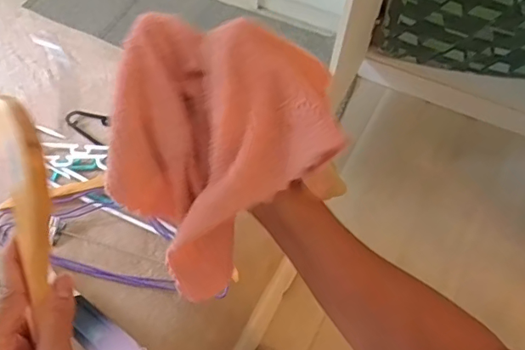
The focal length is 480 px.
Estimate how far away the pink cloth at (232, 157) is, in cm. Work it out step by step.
Endpoints: (223, 24), (221, 291)
Real size ≈ 19.0 cm
Size in pixels = √((223 - 221)² + (291 - 24)²) = 267 px
Distance from the camera = focal length × real size / size in pixels = 480 × 19.0 / 267 = 34.2 cm
